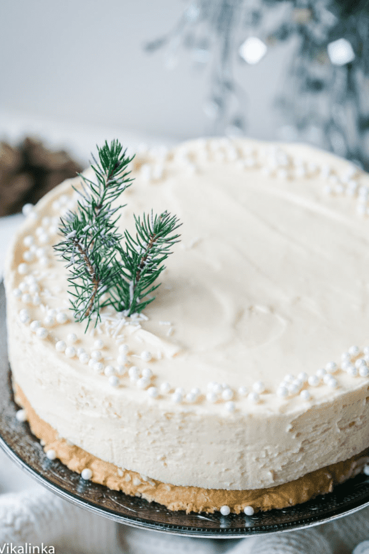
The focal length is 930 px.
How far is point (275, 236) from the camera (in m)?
0.56
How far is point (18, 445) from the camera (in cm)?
50.7
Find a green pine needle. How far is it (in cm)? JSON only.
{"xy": [105, 245], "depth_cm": 47.9}
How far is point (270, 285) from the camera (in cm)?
51.9
